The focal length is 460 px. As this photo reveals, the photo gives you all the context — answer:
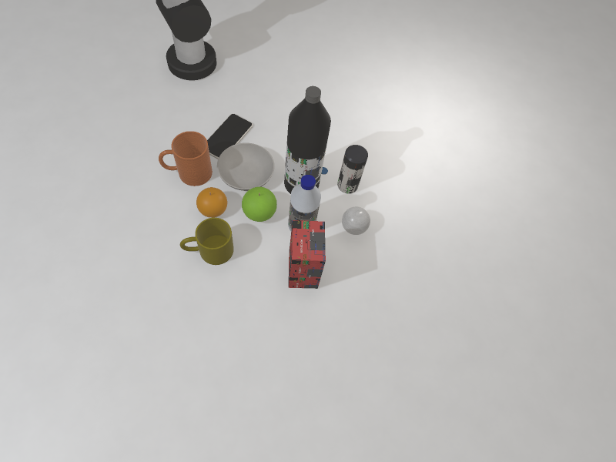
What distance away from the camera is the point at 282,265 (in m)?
1.049

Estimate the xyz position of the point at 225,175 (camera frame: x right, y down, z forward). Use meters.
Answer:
(-0.203, -0.137, 1.133)

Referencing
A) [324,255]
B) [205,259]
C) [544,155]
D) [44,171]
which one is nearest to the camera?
[324,255]

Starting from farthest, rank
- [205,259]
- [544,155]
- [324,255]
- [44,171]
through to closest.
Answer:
[544,155] > [44,171] > [205,259] > [324,255]

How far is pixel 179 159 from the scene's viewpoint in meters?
1.044

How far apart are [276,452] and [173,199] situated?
1.982ft

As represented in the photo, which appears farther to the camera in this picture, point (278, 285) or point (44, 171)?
point (44, 171)

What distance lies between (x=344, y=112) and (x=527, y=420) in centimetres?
86.2

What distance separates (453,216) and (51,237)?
37.09 inches

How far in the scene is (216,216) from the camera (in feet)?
3.507

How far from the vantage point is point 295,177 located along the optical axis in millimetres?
1070

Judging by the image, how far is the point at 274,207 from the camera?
105.9 cm

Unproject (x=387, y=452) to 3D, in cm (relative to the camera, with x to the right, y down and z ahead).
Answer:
(15.2, 42.3, 88.4)

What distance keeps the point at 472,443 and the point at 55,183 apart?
1.081 m

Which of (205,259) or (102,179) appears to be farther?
(102,179)

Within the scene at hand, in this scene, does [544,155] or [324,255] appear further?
[544,155]

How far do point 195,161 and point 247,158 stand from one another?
162 mm

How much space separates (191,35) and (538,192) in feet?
3.224

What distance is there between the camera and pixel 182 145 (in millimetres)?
1098

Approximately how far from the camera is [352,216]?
1.051m

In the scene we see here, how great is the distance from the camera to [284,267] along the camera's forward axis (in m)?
1.047

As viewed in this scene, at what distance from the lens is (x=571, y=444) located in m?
0.919

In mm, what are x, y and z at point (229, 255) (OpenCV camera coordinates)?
(-174, 54, 1031)
